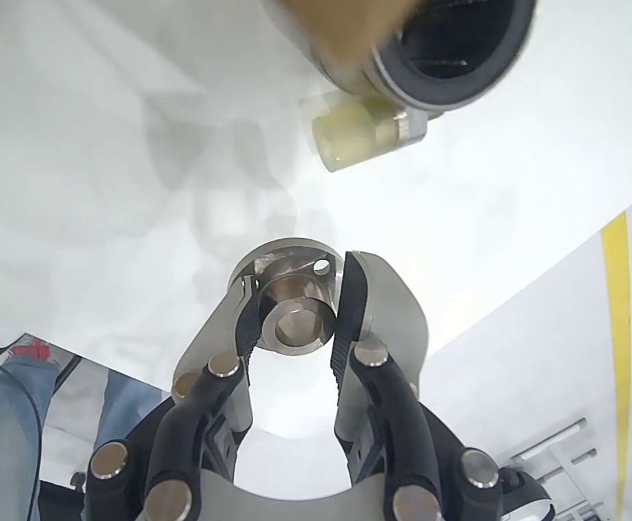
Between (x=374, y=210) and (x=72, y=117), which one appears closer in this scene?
(x=72, y=117)

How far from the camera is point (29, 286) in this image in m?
0.18

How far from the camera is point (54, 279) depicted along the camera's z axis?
17.8cm

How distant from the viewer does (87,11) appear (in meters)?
0.12

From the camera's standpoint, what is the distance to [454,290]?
248mm

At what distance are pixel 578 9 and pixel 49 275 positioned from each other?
312mm

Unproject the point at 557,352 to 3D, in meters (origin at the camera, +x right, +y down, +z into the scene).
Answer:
(1.016, 0.397, 1.444)

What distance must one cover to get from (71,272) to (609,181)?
340mm

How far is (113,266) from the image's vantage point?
0.602 ft

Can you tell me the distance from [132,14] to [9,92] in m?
0.06

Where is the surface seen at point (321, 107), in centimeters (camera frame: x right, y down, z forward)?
(0.3, -7.3, 16.5)

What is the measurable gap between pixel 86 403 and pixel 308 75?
1.13 metres

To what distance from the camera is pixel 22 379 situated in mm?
579

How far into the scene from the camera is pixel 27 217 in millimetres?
159

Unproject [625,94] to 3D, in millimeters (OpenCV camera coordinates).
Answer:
(181, -97, 194)

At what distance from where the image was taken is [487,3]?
0.10 m

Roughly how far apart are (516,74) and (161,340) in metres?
0.26

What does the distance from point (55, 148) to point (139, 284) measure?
8.3 centimetres

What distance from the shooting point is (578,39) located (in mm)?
172

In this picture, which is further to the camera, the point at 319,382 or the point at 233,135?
the point at 319,382
